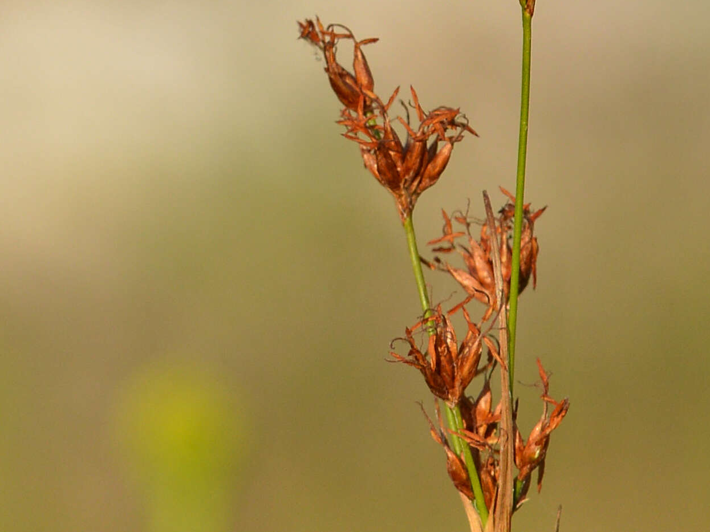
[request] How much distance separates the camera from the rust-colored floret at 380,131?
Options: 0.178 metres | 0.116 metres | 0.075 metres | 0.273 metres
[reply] 0.116 metres
